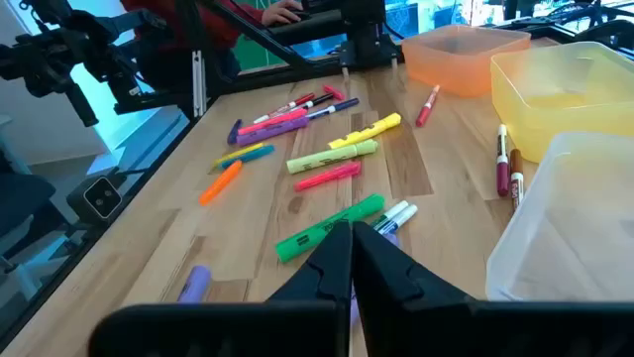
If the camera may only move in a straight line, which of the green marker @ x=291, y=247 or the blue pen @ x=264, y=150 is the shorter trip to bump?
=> The green marker.
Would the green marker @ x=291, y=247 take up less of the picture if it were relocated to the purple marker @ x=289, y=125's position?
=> Yes.
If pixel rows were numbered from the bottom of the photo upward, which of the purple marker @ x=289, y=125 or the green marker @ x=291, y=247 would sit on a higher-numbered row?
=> The purple marker.
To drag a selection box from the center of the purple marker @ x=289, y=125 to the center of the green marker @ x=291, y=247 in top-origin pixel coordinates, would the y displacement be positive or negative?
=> Positive.
